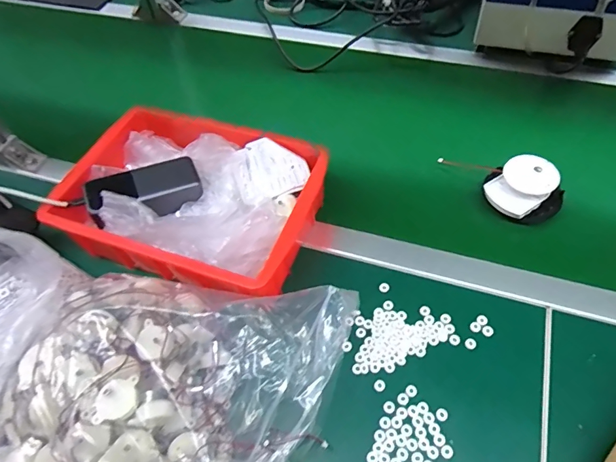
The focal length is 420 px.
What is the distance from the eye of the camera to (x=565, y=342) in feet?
1.44

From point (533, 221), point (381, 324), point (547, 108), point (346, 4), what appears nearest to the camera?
point (381, 324)

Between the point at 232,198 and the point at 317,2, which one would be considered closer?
the point at 232,198

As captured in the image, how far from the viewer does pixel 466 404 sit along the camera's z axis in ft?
1.36

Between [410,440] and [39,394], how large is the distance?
1.085 ft

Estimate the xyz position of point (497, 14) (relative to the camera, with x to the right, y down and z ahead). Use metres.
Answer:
(0.301, -0.344, 0.660)

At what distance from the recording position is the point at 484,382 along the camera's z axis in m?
0.42

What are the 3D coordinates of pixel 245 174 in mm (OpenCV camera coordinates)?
(-78, -72, 537)

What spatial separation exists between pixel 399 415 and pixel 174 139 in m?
0.47

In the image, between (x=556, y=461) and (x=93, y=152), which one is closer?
(x=556, y=461)

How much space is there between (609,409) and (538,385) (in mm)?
62

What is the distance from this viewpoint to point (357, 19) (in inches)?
32.08

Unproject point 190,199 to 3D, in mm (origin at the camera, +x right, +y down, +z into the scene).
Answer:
(-145, -39, 527)

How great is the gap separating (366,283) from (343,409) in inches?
5.65

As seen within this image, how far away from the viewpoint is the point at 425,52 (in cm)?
75.8

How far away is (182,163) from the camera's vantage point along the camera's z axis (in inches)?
20.96

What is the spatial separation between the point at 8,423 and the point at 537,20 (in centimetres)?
83.8

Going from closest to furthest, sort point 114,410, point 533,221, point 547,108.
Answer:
point 114,410
point 533,221
point 547,108

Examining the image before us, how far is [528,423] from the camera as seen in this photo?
0.40 meters

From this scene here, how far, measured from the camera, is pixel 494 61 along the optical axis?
730mm

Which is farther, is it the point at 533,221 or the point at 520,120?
the point at 520,120

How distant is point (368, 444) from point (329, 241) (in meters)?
0.24

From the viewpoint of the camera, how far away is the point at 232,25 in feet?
2.73
